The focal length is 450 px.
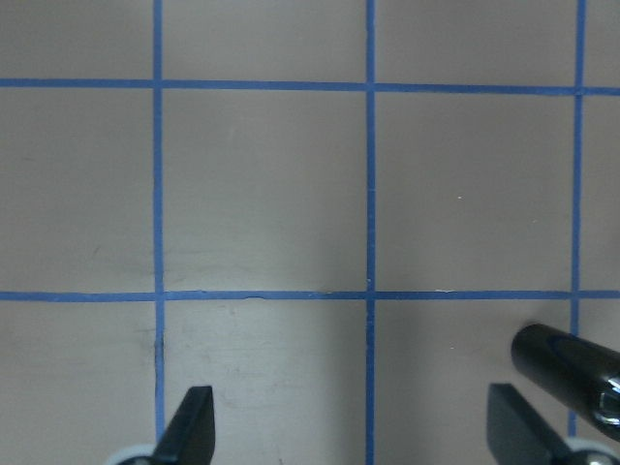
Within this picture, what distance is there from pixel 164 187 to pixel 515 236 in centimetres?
40.7

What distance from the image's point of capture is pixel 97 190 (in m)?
0.502

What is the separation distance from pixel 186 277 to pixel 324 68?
0.284m

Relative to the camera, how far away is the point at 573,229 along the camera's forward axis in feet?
1.710

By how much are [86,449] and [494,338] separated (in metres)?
0.486

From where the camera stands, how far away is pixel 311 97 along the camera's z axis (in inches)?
19.99

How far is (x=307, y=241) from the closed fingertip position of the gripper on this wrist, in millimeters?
355

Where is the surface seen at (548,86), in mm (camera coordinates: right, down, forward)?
(271, -168, 516)

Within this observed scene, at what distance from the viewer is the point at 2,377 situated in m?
0.503

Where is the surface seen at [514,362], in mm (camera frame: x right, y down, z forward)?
(230, 150, 512)

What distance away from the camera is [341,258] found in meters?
0.513

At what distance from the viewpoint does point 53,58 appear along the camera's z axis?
0.497 m

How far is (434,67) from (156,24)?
12.48 inches

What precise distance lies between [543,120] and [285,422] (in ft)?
1.507

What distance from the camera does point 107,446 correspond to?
20.06 inches

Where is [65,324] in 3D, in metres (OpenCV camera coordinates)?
(-0.281, 0.104, 0.504)

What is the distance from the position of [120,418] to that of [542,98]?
1.996ft

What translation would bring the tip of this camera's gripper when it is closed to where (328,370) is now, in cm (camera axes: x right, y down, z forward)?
(0.5, 10.2, 35.5)

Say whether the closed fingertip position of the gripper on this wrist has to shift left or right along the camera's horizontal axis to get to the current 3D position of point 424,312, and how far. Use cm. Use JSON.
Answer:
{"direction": "right", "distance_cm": 11.6}

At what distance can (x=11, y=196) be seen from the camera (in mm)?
499

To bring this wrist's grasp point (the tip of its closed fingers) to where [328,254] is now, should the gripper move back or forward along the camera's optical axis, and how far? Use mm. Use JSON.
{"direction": "forward", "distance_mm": 352}

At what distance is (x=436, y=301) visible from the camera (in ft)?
1.700
